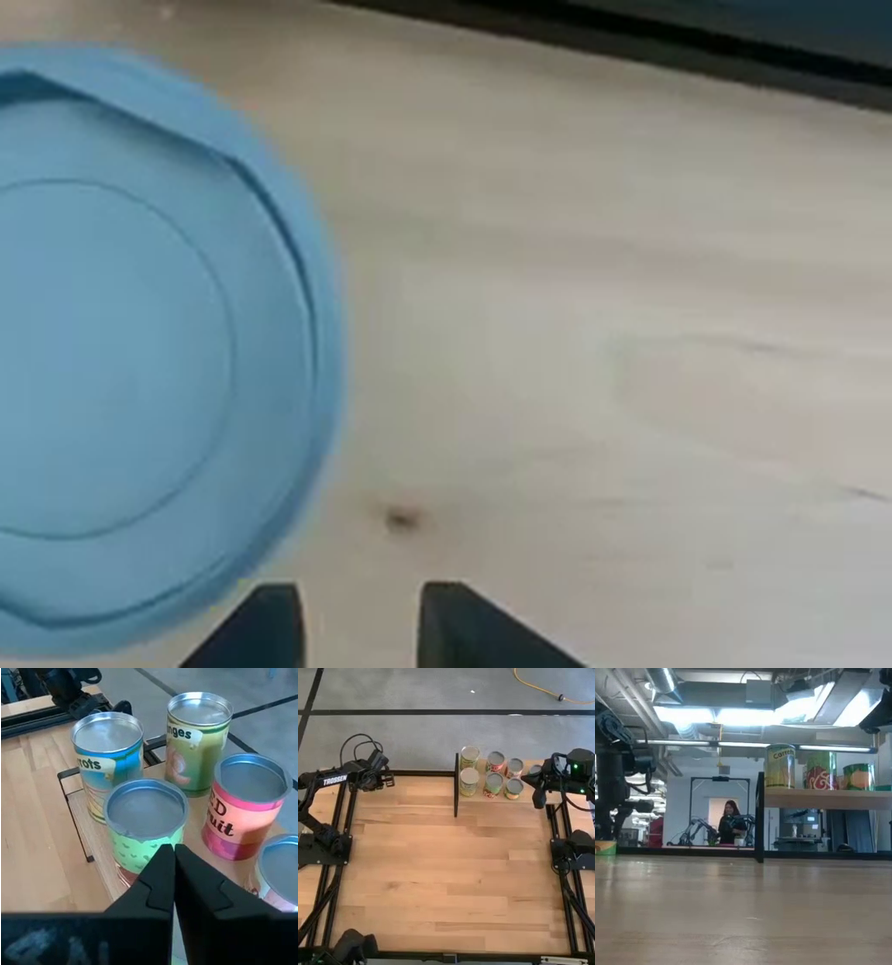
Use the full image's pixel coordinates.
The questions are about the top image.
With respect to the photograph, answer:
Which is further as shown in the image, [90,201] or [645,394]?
[645,394]

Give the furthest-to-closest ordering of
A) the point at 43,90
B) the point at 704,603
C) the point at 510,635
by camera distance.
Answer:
the point at 704,603, the point at 43,90, the point at 510,635

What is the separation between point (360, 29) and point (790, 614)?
0.098 m

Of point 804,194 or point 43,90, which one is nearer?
point 43,90

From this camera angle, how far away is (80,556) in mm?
111

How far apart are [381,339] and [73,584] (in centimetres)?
5.7

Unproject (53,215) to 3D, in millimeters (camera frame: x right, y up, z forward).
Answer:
(-42, 13, 116)

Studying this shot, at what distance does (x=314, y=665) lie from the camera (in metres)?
0.144

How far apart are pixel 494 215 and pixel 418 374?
0.079 feet

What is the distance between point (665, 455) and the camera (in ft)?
0.513

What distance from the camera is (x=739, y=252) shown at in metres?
0.162

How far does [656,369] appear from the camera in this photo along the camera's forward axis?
0.517ft

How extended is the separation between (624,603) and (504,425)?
29 mm

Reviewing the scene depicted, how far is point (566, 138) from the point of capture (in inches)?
6.30

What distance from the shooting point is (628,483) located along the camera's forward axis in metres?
0.155

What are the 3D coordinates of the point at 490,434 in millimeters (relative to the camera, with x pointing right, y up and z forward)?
(5, -14, 153)

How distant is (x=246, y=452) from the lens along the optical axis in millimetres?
116
